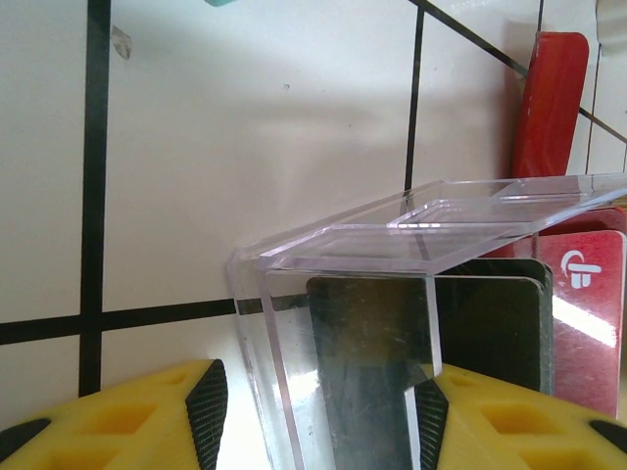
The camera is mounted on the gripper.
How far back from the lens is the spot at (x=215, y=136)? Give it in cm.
Around 9.0 cm.
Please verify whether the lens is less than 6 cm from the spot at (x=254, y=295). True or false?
False
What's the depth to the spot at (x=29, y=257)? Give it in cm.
Its depth is about 7.0 cm.
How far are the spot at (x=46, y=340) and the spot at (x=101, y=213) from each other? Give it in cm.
It's about 2.6 cm.
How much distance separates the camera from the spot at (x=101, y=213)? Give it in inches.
It's about 3.0 in away.
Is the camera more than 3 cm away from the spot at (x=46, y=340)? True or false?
True
